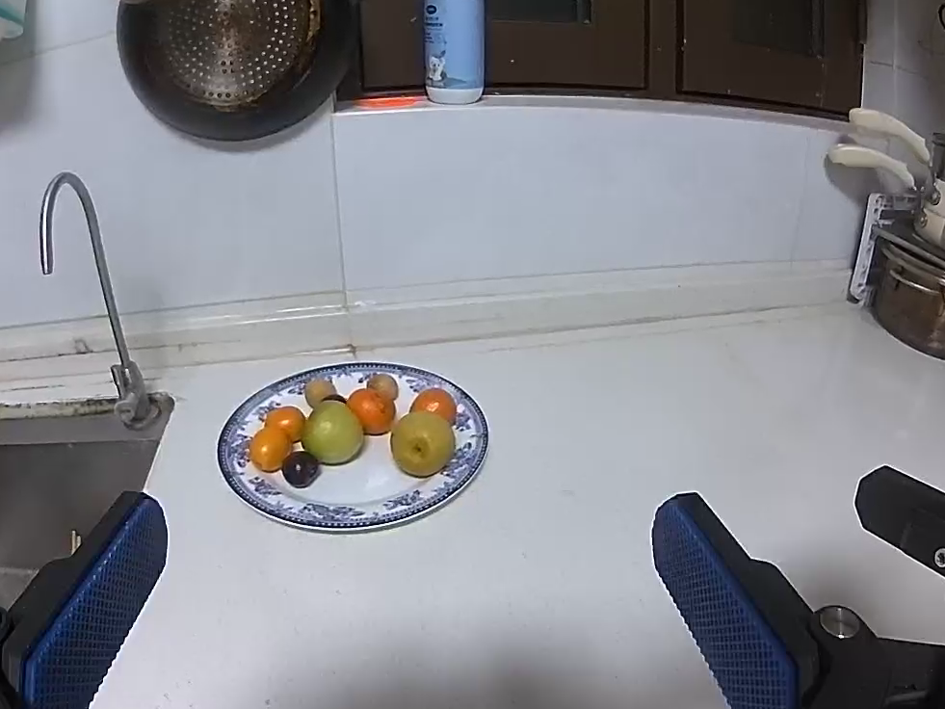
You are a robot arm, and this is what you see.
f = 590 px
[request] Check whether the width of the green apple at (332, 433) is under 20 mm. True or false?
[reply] False.
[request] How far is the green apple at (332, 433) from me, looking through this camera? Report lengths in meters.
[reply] 0.441 m.
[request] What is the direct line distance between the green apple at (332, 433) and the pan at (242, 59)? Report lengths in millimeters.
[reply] 326 mm.
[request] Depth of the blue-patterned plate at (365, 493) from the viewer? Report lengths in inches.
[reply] 16.7 in.
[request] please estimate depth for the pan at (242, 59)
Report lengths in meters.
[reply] 0.464 m.
